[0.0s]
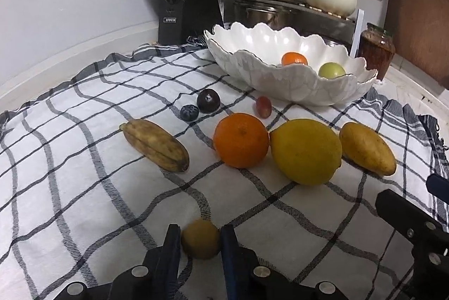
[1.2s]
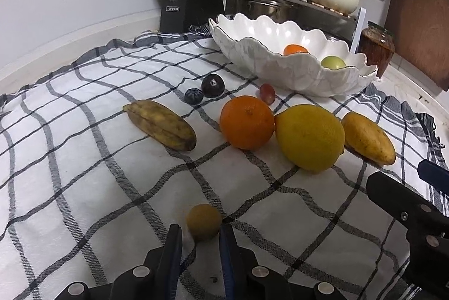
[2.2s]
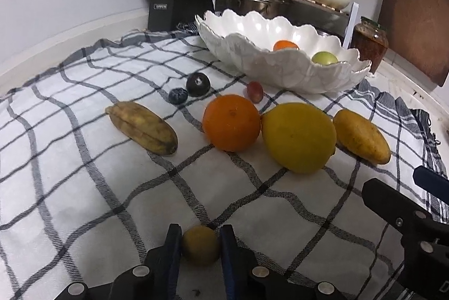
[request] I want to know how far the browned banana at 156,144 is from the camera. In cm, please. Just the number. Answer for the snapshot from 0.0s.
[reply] 18.0
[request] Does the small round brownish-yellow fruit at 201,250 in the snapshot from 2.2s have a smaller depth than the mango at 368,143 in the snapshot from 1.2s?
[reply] Yes.
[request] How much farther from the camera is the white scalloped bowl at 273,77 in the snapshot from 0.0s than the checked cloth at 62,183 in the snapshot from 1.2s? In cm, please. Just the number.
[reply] 5.9
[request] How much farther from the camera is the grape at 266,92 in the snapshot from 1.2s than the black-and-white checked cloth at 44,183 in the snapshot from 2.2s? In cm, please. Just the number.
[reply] 8.3
